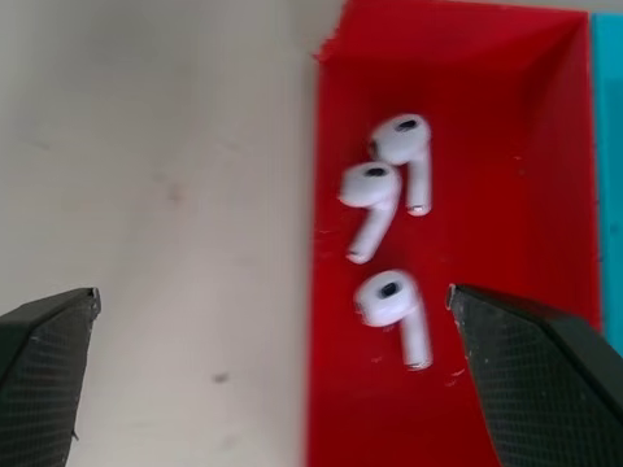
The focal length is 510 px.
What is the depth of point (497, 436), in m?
0.086
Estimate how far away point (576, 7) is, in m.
0.219
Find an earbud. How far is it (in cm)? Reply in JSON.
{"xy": [388, 300], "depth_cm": 19.1}
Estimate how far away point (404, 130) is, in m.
0.201
